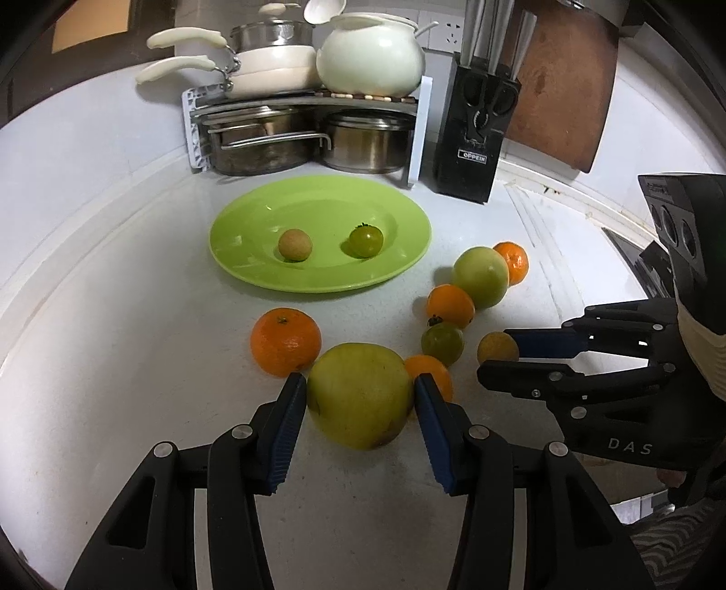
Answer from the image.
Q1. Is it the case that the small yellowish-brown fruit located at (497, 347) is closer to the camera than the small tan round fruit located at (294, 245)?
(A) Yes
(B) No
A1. (A)

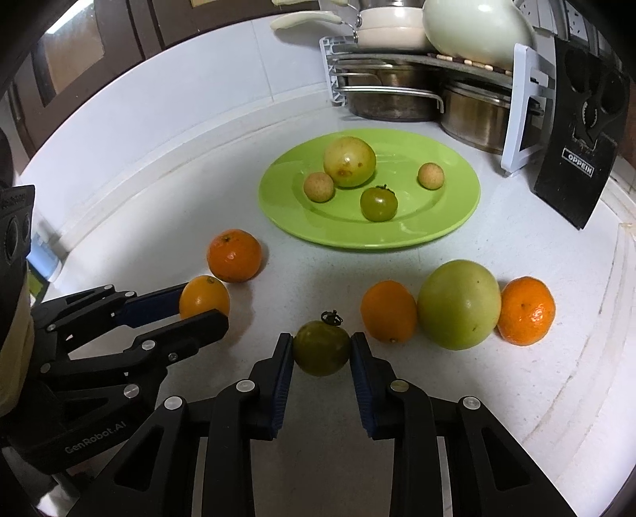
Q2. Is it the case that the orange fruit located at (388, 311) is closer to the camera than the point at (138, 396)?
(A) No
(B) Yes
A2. (A)

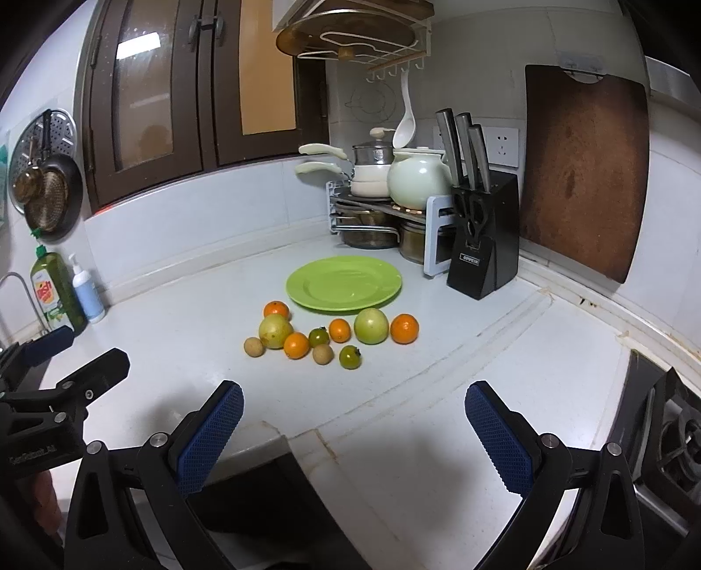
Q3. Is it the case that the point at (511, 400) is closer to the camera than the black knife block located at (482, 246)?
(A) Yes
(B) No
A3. (A)

